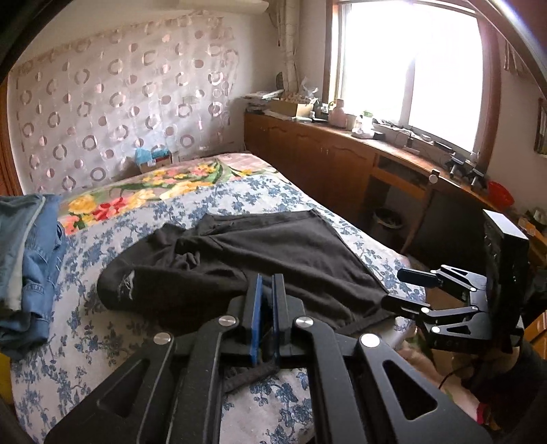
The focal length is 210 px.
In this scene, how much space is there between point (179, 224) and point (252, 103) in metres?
1.946

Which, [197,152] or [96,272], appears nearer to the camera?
[96,272]

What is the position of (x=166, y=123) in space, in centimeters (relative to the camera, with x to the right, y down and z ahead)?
(-90.5, -96.3, 154.7)

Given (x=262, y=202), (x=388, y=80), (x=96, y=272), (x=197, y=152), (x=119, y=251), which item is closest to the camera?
(x=96, y=272)

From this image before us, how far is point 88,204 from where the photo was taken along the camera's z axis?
833 millimetres

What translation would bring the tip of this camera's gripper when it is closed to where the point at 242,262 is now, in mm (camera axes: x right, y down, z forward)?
(-33, 5, 140)

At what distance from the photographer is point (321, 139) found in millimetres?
1361

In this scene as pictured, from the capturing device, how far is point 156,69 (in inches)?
46.78

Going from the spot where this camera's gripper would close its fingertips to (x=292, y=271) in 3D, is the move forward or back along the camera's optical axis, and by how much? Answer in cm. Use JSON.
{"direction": "forward", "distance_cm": 12.6}

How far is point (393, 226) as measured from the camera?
1269 millimetres

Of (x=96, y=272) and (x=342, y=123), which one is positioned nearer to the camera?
(x=96, y=272)

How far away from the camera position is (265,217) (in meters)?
0.364

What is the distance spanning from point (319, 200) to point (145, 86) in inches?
69.40

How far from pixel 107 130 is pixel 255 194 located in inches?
67.62

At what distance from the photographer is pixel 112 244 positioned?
294 mm

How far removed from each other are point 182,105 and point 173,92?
15.7cm

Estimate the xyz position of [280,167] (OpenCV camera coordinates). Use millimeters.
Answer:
(107, -564, 1814)

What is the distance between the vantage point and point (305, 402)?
0.144 metres

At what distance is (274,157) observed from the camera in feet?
6.015

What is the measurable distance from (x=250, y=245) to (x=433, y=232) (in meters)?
0.787

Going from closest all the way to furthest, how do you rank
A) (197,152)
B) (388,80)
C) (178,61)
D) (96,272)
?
(96,272)
(388,80)
(178,61)
(197,152)

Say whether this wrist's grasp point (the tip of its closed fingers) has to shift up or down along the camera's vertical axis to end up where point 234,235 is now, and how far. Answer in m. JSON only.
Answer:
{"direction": "up", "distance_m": 0.028}

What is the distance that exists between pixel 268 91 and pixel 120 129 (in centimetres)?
144.5

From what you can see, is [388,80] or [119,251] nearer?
[119,251]

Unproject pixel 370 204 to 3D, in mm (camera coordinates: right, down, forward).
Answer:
(702, -182, 1327)

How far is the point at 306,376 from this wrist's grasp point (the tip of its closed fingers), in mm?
118

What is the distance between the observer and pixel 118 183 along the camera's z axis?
3.342ft
